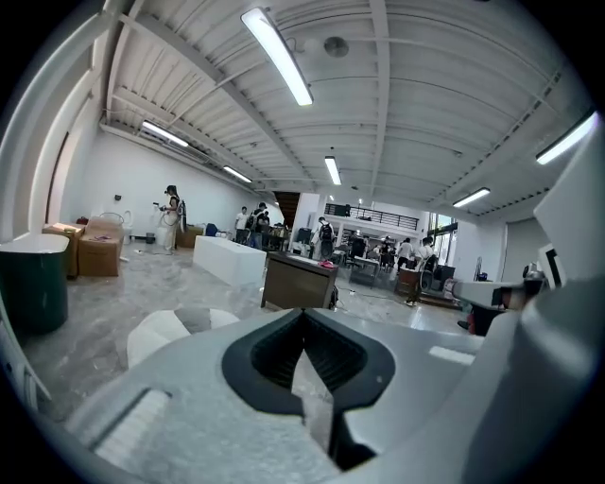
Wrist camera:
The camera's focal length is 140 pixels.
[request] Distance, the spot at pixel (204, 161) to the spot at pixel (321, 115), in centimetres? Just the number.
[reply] 367.8
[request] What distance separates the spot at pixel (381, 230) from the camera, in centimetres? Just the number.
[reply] 515.7
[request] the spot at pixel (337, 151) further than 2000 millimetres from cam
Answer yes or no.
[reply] yes
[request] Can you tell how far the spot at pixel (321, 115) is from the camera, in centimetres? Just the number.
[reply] 174.5
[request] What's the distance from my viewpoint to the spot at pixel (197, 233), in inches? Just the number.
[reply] 148.0
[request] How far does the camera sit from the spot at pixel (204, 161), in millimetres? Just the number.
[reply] 3482
